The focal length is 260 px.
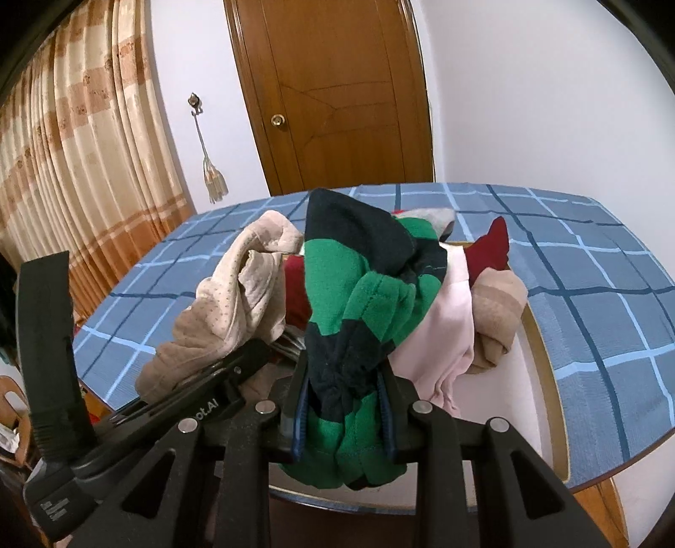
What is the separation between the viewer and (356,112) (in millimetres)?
949

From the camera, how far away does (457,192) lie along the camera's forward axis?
0.411 metres

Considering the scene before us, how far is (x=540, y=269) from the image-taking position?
0.708 ft

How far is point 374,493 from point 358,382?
0.090m

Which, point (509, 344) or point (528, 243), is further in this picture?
point (528, 243)

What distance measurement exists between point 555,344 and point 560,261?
0.132m

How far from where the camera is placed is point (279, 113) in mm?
911

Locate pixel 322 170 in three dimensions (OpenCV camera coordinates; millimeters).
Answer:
(-73, -562, 1127)

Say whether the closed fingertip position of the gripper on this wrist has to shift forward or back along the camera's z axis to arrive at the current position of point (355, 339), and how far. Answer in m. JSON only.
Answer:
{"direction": "back", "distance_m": 0.051}

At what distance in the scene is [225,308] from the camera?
5.48 inches

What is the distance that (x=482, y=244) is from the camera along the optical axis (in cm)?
20.7

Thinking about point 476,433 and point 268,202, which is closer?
point 476,433

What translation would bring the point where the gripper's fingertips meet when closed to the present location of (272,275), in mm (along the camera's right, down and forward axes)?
(-40, -45, 21)

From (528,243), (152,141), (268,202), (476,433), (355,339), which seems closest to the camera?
(476,433)

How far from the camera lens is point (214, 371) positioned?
4.85 inches

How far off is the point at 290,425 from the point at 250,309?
97 millimetres

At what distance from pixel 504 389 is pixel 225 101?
51.99 inches

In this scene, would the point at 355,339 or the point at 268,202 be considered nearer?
the point at 355,339

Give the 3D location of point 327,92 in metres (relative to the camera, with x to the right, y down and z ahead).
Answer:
(-0.046, -0.844, 0.872)

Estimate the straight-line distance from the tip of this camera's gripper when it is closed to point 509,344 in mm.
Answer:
119

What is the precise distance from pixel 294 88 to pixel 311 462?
1204 mm

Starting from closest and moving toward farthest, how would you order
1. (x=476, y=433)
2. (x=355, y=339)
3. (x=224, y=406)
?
(x=476, y=433), (x=355, y=339), (x=224, y=406)

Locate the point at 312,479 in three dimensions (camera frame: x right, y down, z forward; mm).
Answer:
(-9, 63, 70)

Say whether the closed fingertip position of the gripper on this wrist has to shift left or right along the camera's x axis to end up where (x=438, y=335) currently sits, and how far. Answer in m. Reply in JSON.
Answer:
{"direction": "right", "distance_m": 0.050}

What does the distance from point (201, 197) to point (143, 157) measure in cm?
39.2

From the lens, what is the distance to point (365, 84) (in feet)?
2.822

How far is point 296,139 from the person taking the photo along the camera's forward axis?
100.6 cm
